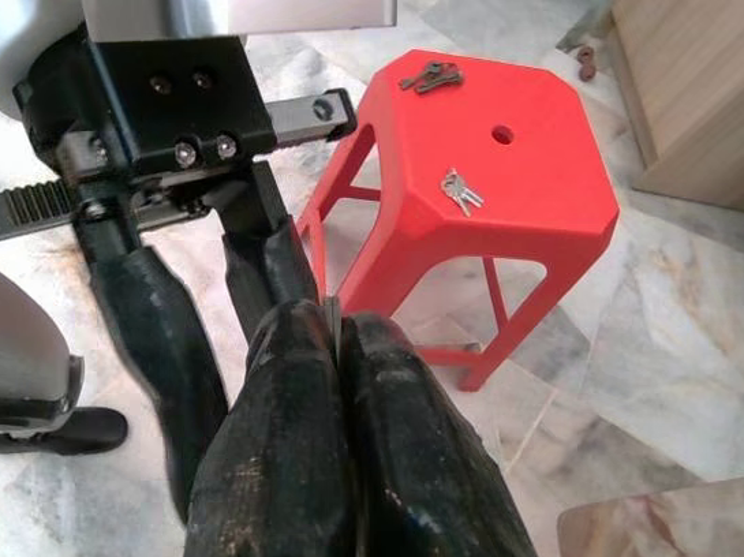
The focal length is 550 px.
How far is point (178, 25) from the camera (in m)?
0.090
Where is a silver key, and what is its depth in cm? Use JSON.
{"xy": [453, 184], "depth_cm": 58.3}
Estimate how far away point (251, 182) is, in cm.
15.1
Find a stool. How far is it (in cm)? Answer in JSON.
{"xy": [513, 133], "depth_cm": 63.4}
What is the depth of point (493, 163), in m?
0.607
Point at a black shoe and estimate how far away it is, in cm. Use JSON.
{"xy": [92, 430], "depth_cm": 71.7}
